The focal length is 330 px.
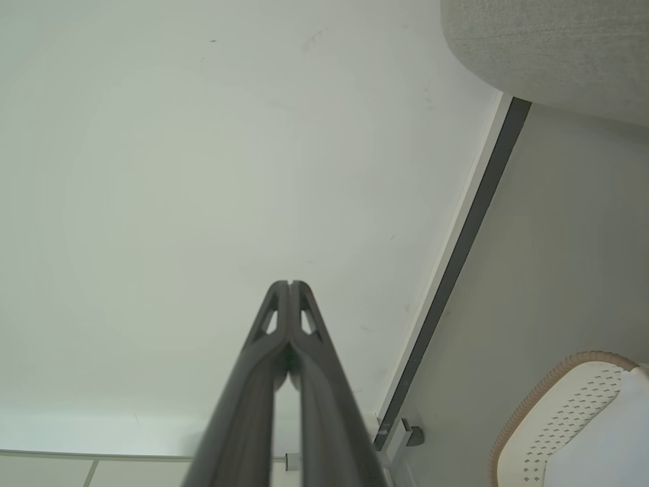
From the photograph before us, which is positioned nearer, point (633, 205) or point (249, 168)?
point (633, 205)

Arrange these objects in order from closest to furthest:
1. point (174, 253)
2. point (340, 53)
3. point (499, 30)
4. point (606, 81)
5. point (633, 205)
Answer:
point (606, 81)
point (499, 30)
point (633, 205)
point (340, 53)
point (174, 253)

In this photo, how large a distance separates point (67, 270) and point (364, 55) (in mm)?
759

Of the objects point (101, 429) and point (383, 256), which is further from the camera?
point (101, 429)

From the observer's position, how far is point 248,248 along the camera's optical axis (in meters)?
0.735

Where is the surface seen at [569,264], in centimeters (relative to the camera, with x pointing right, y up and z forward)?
(40.2, -3.6, 57.4)

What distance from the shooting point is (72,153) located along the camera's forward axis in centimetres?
58.4

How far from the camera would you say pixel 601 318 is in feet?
1.675

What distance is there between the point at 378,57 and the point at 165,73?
0.367 m

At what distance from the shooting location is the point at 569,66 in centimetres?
24.7

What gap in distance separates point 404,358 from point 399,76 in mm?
727

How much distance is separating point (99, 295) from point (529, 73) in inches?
34.27

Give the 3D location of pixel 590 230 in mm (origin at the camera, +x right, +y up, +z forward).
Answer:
(413, 20, 545)

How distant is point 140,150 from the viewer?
0.604 m

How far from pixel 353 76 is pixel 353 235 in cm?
31.4

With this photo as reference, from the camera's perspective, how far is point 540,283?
626 mm

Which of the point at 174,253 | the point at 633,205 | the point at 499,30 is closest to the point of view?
the point at 499,30

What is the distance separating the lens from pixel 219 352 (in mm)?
869

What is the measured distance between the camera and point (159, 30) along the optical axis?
1.733 feet

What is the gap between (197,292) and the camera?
0.770m

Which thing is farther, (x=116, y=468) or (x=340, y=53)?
(x=116, y=468)

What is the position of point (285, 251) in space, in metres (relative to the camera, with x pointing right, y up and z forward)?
(-0.093, -0.018, 0.754)

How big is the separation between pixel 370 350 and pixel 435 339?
182 millimetres
